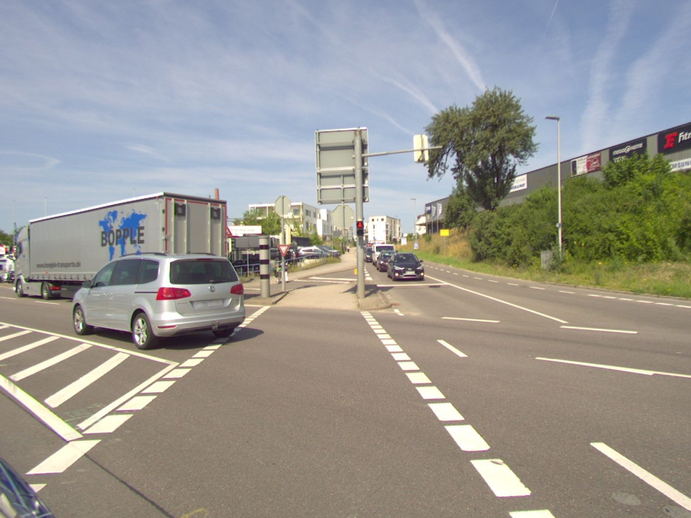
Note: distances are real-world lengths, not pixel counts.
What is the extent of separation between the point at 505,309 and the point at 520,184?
5860cm

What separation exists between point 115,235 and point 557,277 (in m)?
21.1

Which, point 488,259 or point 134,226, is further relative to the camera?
point 488,259

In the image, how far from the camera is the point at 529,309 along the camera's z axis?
13.1 meters

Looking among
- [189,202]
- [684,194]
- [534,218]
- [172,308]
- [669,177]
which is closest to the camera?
[172,308]

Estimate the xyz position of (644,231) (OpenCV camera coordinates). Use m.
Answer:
(14.80, -1.33, 21.55)

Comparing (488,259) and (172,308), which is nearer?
(172,308)

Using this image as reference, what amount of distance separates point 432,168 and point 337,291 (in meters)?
27.0

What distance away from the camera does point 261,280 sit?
8380 mm

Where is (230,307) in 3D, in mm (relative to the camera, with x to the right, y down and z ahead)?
(-1939, 801, 7552)

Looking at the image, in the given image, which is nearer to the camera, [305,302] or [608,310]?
[608,310]

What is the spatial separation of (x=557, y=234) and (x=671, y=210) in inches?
226

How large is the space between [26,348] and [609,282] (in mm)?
21211

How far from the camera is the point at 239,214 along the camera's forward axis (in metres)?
16.5

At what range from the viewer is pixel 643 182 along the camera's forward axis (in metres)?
24.5

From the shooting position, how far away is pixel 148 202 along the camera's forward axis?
52.6 ft

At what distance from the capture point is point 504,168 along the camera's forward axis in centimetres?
4312

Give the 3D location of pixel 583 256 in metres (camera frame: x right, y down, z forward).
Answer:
(12.87, -0.13, 23.65)

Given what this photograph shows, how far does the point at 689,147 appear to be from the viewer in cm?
4020

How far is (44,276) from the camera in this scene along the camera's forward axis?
22485 mm

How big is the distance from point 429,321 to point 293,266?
113 ft

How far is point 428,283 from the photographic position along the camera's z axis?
23.4m

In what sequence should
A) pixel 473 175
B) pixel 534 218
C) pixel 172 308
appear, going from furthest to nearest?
pixel 473 175, pixel 534 218, pixel 172 308
